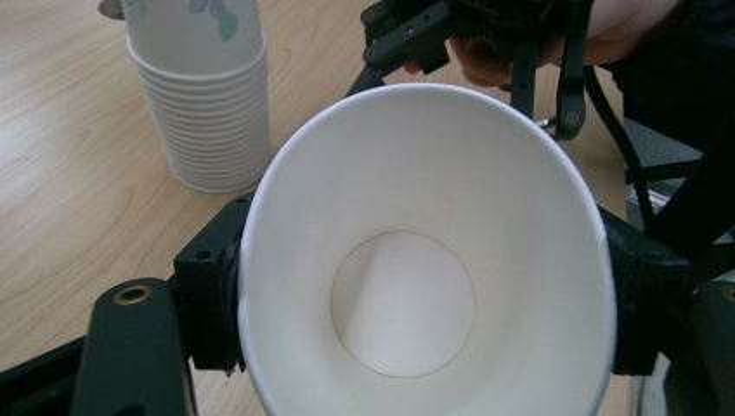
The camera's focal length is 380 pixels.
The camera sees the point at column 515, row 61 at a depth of 173 mm.
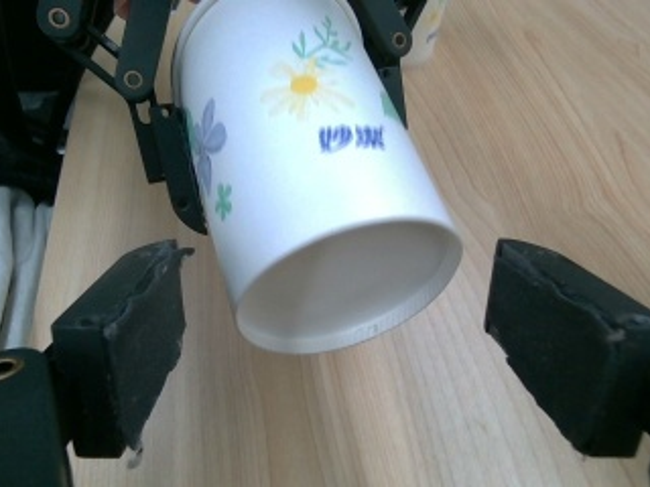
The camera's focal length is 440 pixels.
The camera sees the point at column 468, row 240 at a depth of 242 mm.
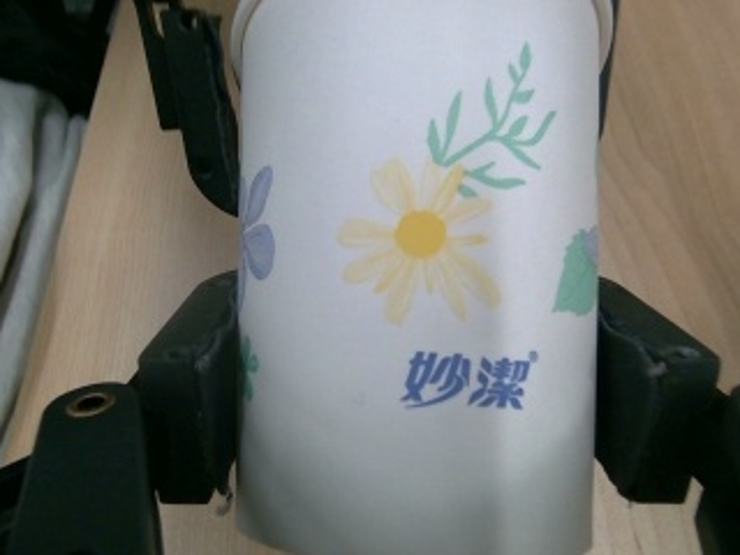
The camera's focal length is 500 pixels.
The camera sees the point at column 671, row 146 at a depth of 217 mm.
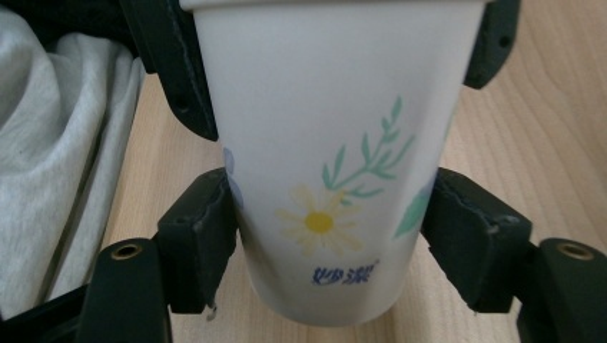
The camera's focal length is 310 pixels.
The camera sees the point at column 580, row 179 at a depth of 147 mm.
